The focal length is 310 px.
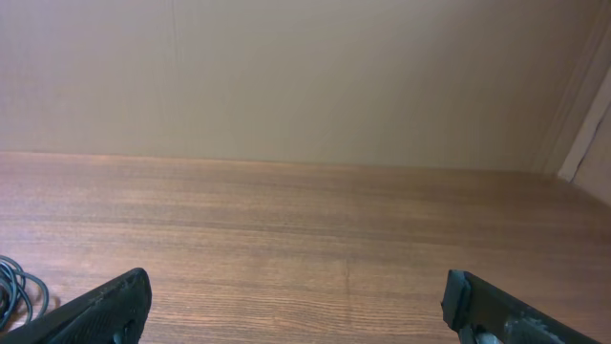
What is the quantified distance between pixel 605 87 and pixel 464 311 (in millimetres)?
718

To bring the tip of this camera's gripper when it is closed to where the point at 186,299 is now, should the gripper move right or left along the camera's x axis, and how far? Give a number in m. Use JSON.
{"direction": "left", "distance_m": 0.119}

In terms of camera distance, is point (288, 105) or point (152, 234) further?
point (288, 105)

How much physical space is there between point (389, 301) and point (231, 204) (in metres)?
0.273

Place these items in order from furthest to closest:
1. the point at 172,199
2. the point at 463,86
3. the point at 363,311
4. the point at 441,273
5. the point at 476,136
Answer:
the point at 476,136
the point at 463,86
the point at 172,199
the point at 441,273
the point at 363,311

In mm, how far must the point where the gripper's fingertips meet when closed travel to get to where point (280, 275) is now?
271

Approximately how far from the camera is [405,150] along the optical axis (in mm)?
628

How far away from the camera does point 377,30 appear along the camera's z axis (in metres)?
0.528

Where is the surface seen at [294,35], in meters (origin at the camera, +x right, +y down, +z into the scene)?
(-0.014, -0.233, 0.533)

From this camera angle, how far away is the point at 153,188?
515 millimetres

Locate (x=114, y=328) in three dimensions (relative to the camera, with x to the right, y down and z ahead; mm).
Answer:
(-47, 40, 77)

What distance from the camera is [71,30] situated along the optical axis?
53.2 centimetres

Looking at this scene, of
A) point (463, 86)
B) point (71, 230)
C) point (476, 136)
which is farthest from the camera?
point (476, 136)

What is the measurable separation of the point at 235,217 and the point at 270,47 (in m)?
0.302

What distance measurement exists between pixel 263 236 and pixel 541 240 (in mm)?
389

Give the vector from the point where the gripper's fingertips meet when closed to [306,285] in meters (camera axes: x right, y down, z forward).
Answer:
(0.005, 0.091, 0.245)

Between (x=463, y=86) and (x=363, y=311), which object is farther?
(x=463, y=86)

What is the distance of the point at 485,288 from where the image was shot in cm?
7.9

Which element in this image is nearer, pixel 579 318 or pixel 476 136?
pixel 579 318

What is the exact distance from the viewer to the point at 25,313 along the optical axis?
29.2 centimetres

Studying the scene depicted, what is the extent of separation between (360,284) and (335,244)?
73 millimetres

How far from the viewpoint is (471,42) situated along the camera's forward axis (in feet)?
1.758

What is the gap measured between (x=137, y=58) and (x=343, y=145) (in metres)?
0.414

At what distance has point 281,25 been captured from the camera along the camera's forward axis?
0.526 metres

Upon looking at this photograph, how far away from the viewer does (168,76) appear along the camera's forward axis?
56.7 centimetres

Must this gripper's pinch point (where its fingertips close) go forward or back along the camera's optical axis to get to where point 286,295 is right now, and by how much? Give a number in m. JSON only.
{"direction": "forward", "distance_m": 0.231}

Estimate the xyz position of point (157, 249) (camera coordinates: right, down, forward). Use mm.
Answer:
(-180, 98, 381)
